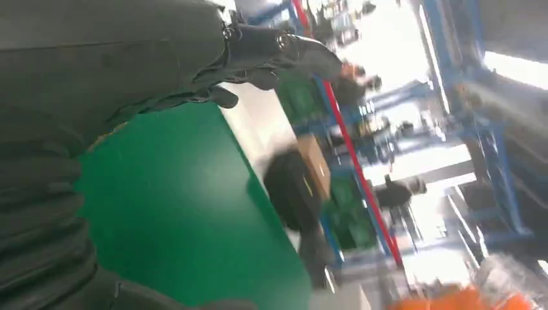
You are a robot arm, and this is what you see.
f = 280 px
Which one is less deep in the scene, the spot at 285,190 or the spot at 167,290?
Closer: the spot at 167,290
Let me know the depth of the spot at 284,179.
Somewhere near 0.883 m.
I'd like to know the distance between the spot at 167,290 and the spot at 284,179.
Close to 0.502 m.
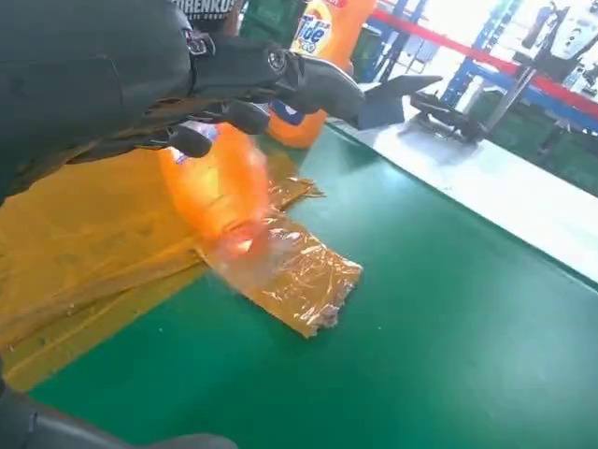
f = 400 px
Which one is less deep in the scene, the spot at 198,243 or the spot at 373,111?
Closer: the spot at 198,243
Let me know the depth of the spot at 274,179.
Somewhere near 0.501 m.
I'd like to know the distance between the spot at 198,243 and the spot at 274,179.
Close to 0.170 m.
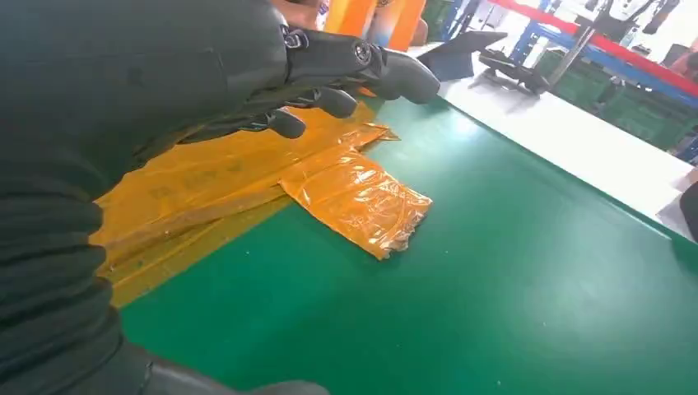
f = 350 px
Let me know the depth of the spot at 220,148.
Somewhere near 0.361 m.
